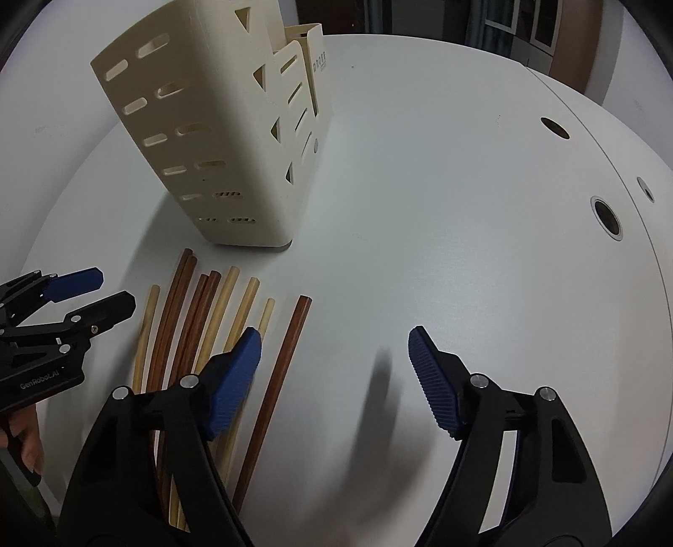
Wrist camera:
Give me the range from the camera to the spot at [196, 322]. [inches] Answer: 6.1 in
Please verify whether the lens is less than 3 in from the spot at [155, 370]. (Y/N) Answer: N
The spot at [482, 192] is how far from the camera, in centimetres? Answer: 19.1 cm
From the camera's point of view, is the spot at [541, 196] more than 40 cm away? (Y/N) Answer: N
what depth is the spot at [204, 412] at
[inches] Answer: 2.5 in
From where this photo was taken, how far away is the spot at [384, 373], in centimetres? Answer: 13.4 cm
